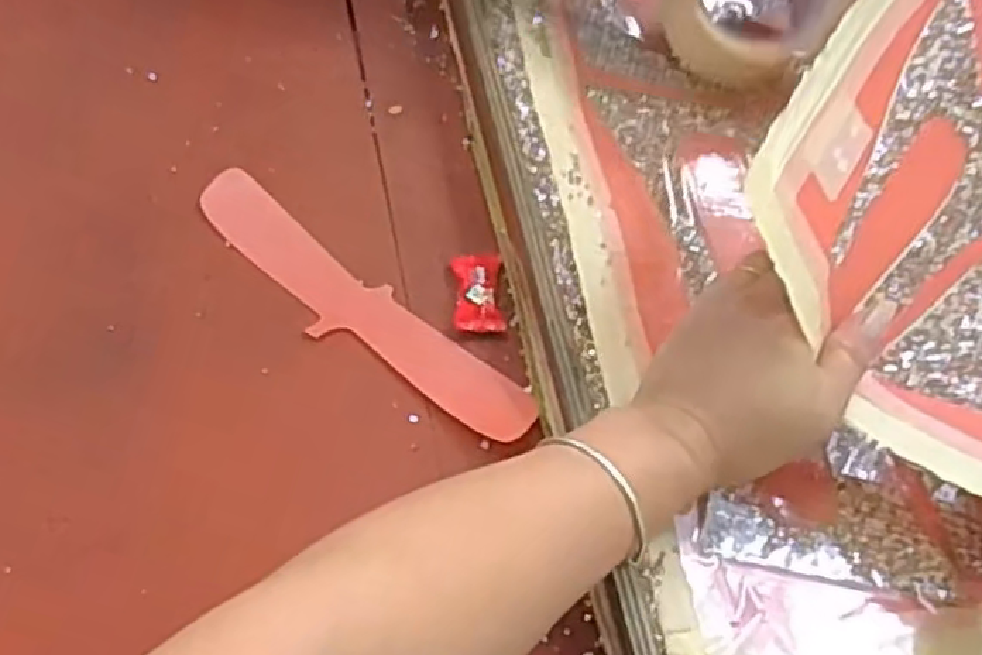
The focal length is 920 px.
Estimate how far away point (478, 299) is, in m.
0.48
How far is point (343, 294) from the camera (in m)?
0.50
